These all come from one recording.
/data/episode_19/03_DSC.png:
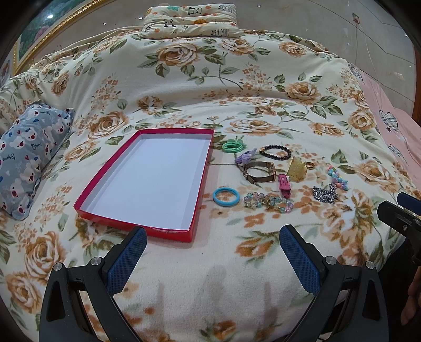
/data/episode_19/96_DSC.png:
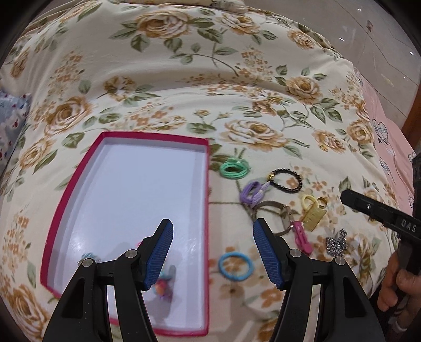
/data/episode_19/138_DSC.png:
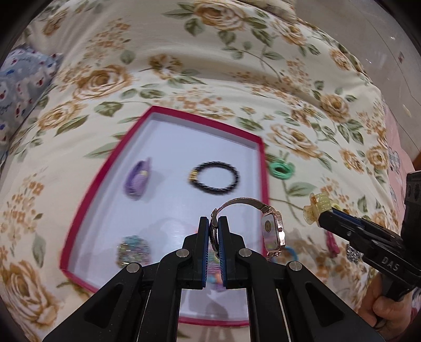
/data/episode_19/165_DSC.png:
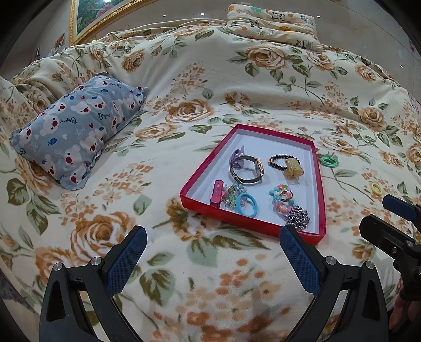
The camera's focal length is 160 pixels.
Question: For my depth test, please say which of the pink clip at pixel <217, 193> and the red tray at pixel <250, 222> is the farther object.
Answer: The pink clip.

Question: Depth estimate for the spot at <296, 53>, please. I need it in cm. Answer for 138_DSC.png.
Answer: Estimated at 39.0 centimetres.

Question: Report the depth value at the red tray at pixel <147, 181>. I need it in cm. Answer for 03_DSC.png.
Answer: 28.8 centimetres or so.

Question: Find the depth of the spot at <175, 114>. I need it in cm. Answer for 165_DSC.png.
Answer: About 58.3 centimetres from the camera.

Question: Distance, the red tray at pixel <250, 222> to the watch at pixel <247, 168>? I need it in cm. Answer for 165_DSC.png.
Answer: Just about 14.3 centimetres.

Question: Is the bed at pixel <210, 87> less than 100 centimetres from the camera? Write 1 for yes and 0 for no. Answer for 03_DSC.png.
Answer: 1

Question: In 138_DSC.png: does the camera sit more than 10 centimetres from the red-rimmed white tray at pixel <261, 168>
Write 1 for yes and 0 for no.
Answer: 1

